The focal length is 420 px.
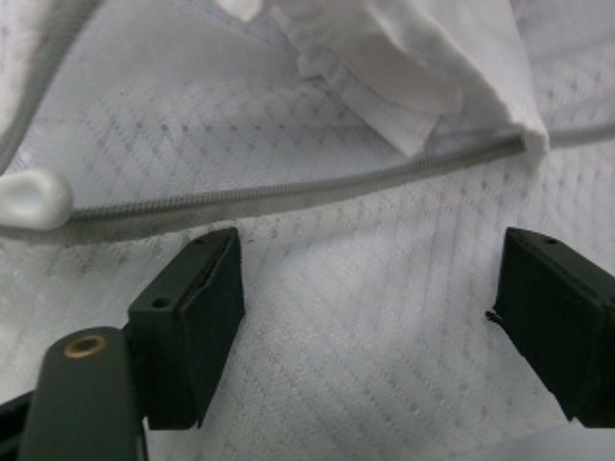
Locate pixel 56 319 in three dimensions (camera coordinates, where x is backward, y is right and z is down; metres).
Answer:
(-0.093, -0.054, 0.019)

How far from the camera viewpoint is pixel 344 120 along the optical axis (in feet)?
0.351

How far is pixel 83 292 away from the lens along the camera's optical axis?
0.310 feet

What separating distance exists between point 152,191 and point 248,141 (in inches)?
1.01

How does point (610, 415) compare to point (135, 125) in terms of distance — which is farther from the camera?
point (135, 125)

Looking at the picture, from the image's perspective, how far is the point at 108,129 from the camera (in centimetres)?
10.1

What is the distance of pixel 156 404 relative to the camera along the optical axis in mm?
68

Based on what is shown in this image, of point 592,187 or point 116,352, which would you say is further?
point 592,187

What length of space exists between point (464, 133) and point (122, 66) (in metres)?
0.088

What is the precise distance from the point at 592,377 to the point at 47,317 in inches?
4.22

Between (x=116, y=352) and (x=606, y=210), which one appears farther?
(x=606, y=210)

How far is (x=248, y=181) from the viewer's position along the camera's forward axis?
100 millimetres

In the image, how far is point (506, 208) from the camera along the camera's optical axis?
0.105 metres

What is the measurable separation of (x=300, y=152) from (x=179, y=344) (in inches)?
2.16

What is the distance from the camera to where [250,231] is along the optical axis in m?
0.099

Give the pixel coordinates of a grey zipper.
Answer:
(308, 181)

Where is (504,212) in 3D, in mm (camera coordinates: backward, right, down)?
(-105, 51, -5)

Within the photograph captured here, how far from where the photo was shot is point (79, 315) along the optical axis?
0.093 meters
